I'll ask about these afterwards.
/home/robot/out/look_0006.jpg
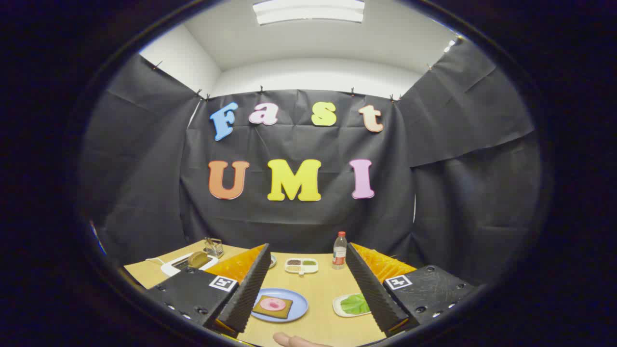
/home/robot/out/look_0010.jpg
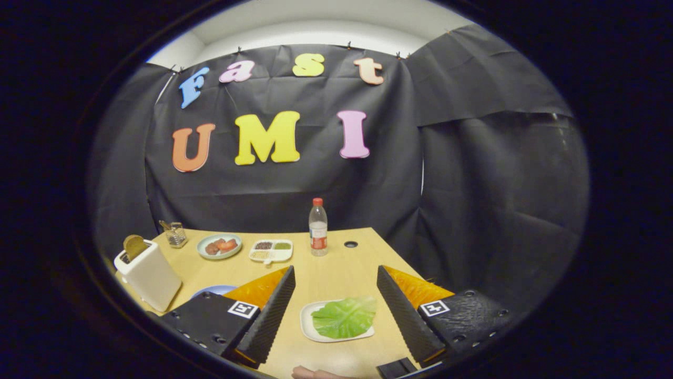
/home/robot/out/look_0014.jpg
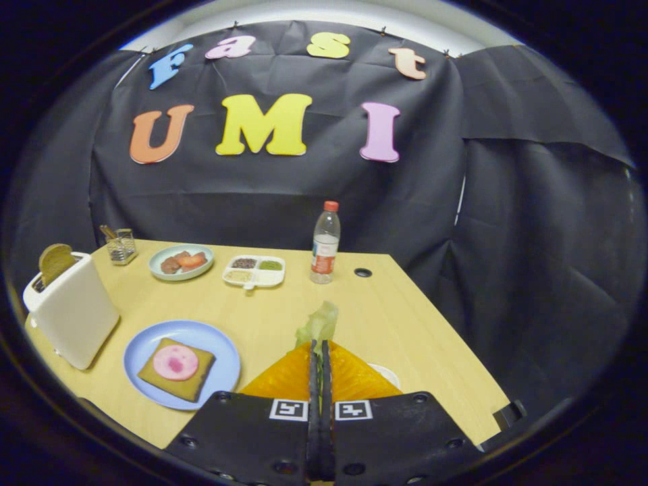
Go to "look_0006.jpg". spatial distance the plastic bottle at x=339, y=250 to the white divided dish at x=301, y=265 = 0.205 m
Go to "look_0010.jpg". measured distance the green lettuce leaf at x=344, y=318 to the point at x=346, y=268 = 0.221 m
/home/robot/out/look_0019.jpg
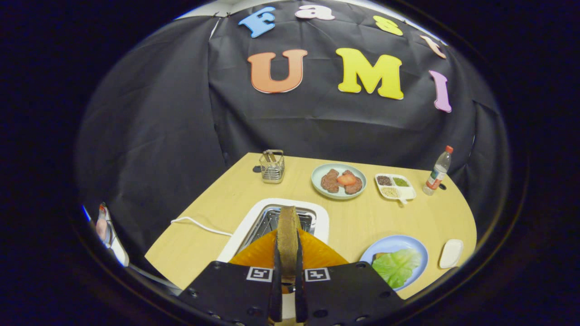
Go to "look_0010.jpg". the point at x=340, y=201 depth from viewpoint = 0.920 m
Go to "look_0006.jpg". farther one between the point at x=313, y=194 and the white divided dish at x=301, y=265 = the point at x=313, y=194
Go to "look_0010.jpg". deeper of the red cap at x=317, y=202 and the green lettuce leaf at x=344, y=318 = the red cap
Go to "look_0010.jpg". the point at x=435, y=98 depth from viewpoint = 0.685 m
